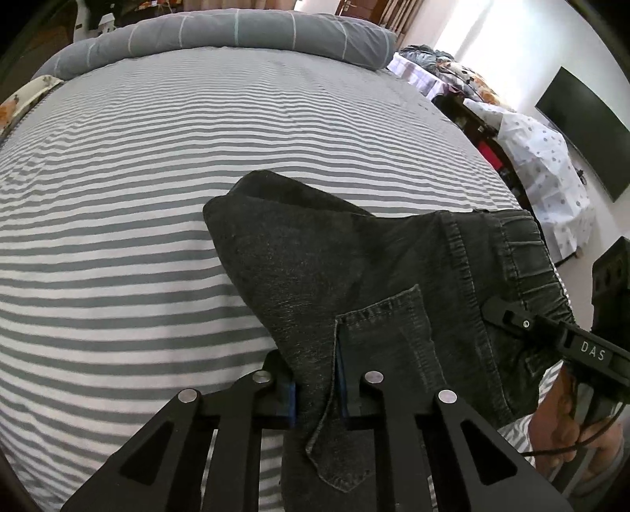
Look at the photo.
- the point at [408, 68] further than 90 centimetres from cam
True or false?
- true
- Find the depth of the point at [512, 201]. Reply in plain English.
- The point at [512, 201] sits 48.7 centimetres from the camera.
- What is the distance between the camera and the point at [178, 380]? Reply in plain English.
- Looking through the camera, the point at [178, 380] is about 12.8 centimetres away.
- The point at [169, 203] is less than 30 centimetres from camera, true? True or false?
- true
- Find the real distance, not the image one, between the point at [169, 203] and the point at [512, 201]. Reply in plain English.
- The segment joining the point at [169, 203] and the point at [512, 201] has a length of 74.8 centimetres.
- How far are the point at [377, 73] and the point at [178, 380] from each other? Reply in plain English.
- The segment joining the point at [377, 73] and the point at [178, 380] has a length of 110.4 centimetres.
